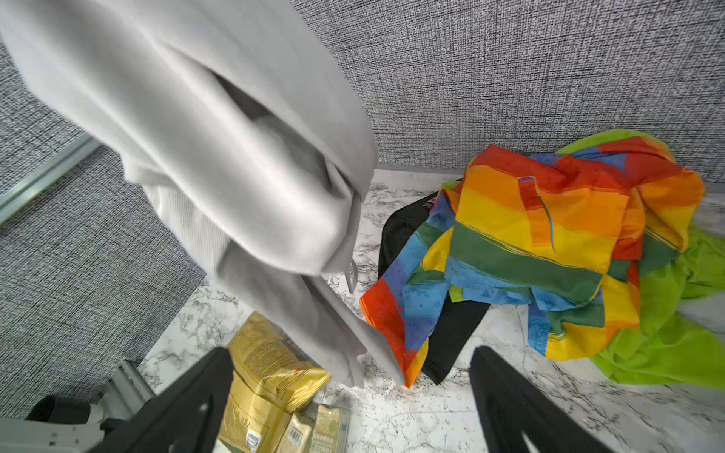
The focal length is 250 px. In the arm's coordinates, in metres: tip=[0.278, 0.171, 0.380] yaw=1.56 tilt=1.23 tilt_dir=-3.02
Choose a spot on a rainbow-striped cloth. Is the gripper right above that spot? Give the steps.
Rainbow-striped cloth: pixel (547, 230)
Going straight down, the gripper lands at: (441, 434)
Gap right in the picture ≈ 0.205 m
Gap up in the picture ≈ 0.199 m
Picture right, in the arm's axes = (cos(yaw), sin(yaw)) = (cos(1.56), sin(1.56)) = (0.011, 1.000)
Picture up, in the arm's axes = (-sin(yaw), cos(yaw)) = (-1.000, 0.011)
Move = gap right × picture right + gap up × picture up = 0.205 × (0.011, 1.000) + 0.199 × (-1.000, 0.011) = (-0.197, 0.207) m
Goal = tip + move = (0.278, 0.171) + (-0.197, 0.207) = (0.081, 0.378) m
Length of the move = √((-0.197)² + 0.207²) = 0.286 m
Lined up (within 0.02 m)? 0.286 ≥ 0.02, so no
